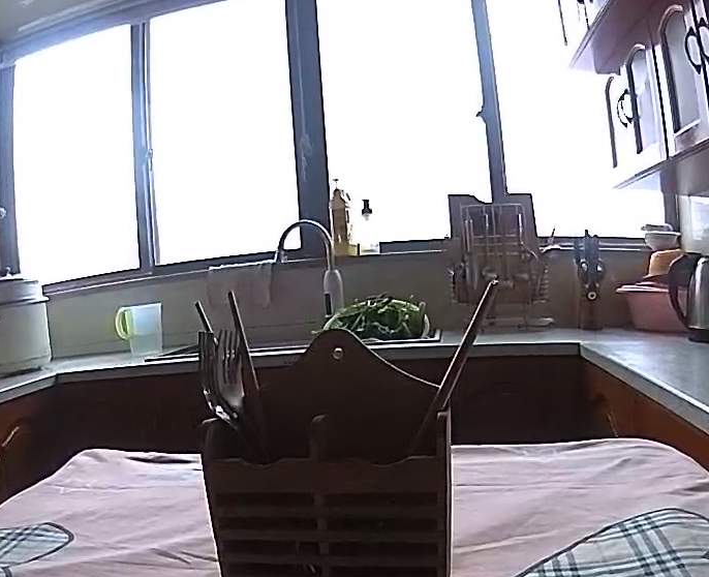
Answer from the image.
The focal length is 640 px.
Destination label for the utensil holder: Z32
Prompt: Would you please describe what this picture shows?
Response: The picture shows a kitchen with a utensil holder on a cloth-covered table in the foreground, and behind it a counter with a sink, leafy greens and various kitchen items beneath bright windows.

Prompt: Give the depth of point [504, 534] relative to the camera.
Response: 0.473 meters

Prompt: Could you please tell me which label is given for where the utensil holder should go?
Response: The utensil holder should go to the place labelled Z32.

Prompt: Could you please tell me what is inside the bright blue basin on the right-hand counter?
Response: The basin on the right-hand counter is actually pink rather than bright blue, and there appears to be something orange in or behind it.

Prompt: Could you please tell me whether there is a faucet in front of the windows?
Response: Yes, there is a curved faucet in front of the windows.

